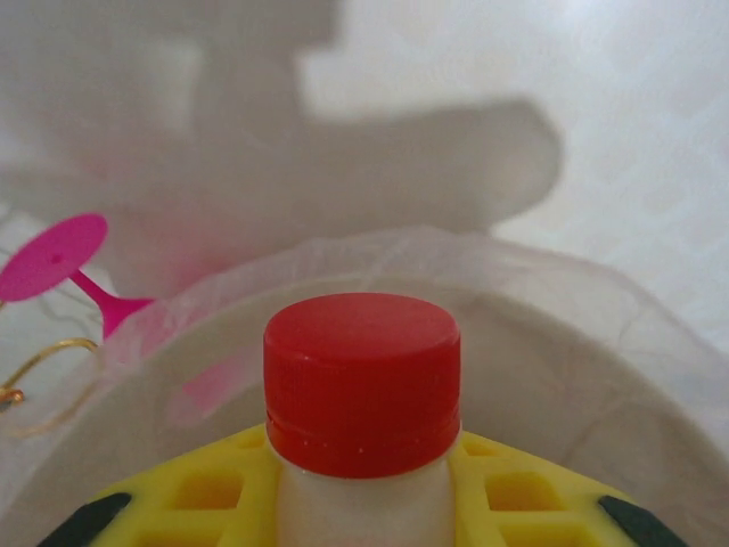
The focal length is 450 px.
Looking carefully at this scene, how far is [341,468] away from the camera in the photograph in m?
0.064

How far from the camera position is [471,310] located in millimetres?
189

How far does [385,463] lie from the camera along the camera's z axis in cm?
6.4

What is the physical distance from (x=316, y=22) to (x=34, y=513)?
0.246 m

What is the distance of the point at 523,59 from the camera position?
0.219 m

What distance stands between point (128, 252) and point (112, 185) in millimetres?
71

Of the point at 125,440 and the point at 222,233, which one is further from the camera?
the point at 222,233

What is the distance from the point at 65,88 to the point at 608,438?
322 mm

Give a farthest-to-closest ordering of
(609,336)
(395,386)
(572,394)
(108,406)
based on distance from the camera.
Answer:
(108,406), (572,394), (609,336), (395,386)

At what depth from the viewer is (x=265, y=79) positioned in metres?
0.238

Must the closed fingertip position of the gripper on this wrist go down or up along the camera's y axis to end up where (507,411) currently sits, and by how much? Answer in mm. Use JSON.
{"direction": "down", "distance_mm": 29}

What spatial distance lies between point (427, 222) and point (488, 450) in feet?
0.777

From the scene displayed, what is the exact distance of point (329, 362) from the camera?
0.062 metres

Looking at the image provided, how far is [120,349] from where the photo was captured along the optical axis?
20.4 cm

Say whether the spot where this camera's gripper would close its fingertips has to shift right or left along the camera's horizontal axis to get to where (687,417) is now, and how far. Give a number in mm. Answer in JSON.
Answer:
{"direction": "right", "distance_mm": 93}

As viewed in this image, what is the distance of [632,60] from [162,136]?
0.260 metres

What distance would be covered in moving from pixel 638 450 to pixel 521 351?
2.07 inches

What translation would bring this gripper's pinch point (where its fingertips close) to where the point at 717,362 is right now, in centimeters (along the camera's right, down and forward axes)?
(10.6, -1.0, 4.1)

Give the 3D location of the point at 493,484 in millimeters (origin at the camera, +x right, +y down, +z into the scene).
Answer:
(20, 33, 70)

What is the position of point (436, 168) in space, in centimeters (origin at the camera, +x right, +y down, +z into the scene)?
(4.4, -6.6, 27.1)

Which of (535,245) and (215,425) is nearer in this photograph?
(215,425)

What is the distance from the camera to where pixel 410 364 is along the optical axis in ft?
0.211

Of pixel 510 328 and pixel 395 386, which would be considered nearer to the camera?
pixel 395 386

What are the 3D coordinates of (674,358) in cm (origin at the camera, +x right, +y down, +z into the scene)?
(9.7, 2.5, 13.8)

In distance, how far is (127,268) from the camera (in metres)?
0.378

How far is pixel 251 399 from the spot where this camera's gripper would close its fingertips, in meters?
0.166

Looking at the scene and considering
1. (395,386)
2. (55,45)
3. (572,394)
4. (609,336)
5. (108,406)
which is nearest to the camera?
(395,386)
